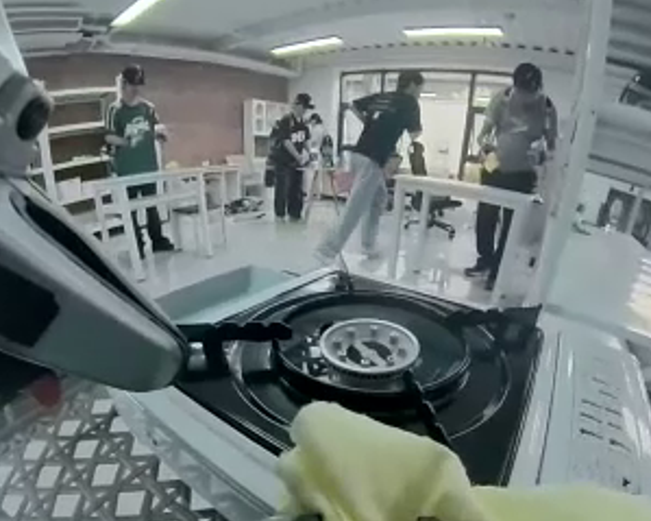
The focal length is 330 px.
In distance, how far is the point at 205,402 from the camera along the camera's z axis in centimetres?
15.7

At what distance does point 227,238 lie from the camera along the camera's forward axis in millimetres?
3595

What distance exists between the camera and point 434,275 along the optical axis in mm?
2604

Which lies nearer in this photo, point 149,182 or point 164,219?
point 149,182

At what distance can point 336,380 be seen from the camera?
17.9cm

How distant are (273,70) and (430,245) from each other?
4091mm

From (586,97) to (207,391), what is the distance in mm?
704

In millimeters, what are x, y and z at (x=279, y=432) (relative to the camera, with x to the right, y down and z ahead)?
(-23, 77, 135)

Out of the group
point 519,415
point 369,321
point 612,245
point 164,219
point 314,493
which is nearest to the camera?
point 314,493

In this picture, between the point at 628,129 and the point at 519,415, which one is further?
the point at 628,129

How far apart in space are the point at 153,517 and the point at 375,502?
0.599ft

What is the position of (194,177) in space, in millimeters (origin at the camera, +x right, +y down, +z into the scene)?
(-1141, -754, 2930)

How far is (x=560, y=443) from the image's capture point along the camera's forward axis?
4.62 inches

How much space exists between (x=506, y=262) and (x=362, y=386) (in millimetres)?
1952

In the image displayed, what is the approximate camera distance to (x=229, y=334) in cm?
19.9

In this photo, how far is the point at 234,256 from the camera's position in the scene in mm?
3024

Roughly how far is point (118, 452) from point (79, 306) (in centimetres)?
21.9

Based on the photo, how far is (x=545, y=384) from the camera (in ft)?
0.54

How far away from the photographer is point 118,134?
8.840 ft

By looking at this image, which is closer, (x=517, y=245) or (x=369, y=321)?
(x=369, y=321)

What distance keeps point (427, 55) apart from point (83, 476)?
5.65m

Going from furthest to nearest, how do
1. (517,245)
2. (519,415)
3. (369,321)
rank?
(517,245), (369,321), (519,415)

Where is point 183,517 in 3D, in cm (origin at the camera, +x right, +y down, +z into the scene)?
(-10.4, 16.5, 17.0)
